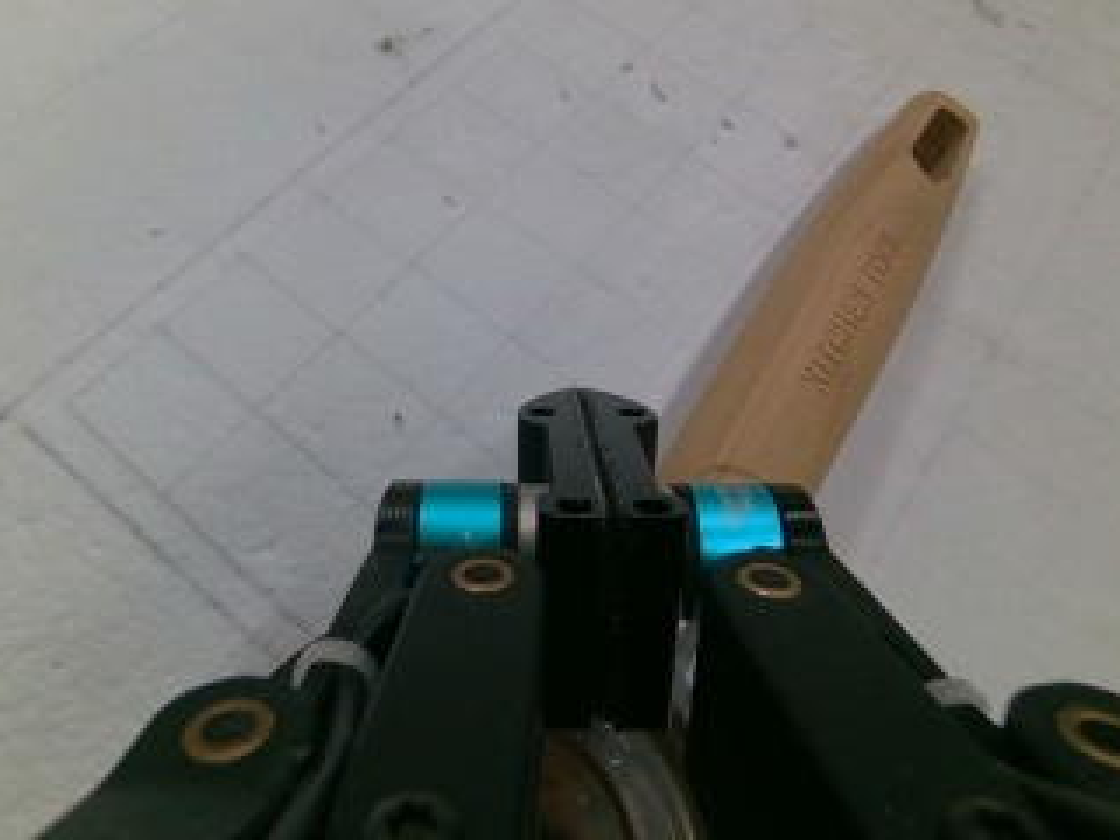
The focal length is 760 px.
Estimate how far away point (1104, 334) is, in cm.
14.3
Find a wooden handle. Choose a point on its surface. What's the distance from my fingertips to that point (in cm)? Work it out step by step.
Where the fingertips would meet: pixel (576, 463), depth ≈ 11.2 cm
Wooden handle: pixel (789, 390), depth ≈ 11.1 cm
Forward = object depth − fingertip depth = 11.1 − 11.2 = -0.1 cm
Right of the fingertips ≈ 3.1 cm
Down from the fingertips ≈ -1.1 cm
Straight-line distance = √(forward² + right² + down²) = √((-0.1)² + 3.1² + (-1.1)²) = 3.3 cm
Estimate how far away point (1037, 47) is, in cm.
18.0
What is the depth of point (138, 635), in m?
0.10
